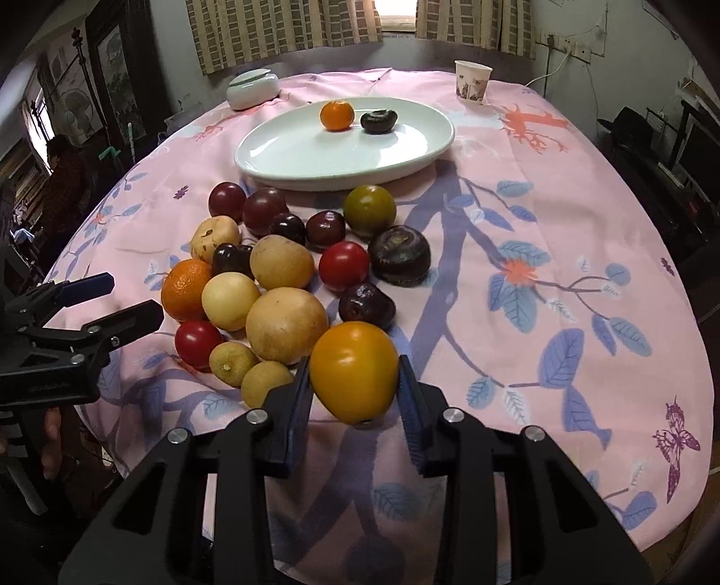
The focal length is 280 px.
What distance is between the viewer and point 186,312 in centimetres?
15.8

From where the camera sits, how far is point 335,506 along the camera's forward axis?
0.086m

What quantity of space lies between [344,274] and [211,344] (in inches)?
3.57

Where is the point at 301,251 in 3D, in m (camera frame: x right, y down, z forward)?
(-0.033, -0.025, 0.163)

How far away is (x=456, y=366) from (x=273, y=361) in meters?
0.099

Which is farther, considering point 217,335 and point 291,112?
point 291,112

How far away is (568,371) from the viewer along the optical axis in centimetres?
12.5

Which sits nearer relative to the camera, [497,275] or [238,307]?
[238,307]

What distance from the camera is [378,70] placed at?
0.583 meters

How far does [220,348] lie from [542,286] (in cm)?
20.9

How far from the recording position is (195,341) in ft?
0.470

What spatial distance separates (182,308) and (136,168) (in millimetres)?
505

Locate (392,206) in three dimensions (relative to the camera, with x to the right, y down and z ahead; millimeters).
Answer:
(25, -62, 188)

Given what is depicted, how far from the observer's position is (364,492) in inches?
3.46

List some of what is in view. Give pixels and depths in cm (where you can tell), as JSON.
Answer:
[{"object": "plate", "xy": [288, 168]}, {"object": "yellow tomato", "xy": [353, 371], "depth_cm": 9.7}]

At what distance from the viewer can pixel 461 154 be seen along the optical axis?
0.909 feet

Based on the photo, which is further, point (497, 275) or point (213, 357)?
point (497, 275)

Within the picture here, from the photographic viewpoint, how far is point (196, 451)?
6.1cm
